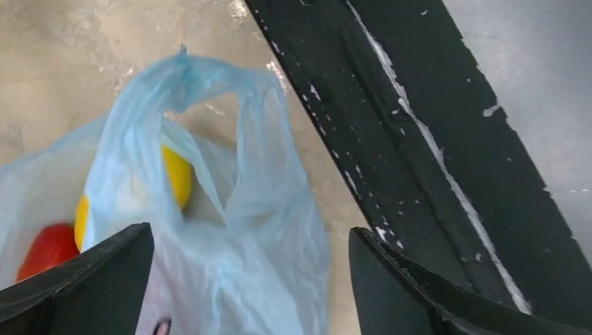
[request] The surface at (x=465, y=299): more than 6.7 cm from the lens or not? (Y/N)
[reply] Y
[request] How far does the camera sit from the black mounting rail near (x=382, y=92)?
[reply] 30.0 cm
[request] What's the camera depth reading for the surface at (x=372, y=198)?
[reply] 31.2 cm
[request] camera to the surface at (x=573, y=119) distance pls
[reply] 27.5 cm
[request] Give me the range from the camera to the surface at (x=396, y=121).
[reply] 30.0 cm
